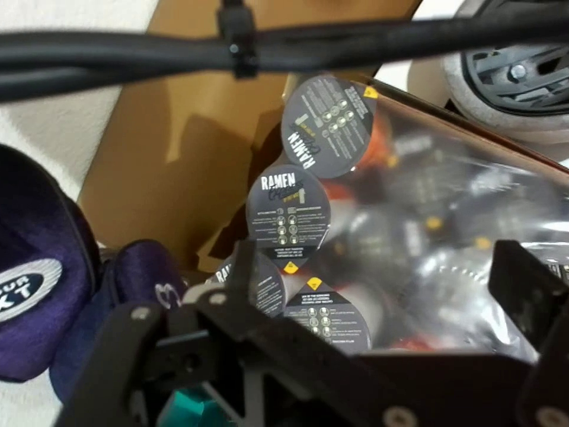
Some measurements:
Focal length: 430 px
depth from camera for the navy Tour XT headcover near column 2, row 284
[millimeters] 274
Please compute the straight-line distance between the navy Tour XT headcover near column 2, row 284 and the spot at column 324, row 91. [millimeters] 304
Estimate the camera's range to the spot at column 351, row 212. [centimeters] 42.0
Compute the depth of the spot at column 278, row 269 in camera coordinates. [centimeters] 45.0
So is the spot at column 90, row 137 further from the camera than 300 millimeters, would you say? yep
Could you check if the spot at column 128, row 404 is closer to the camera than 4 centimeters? nope
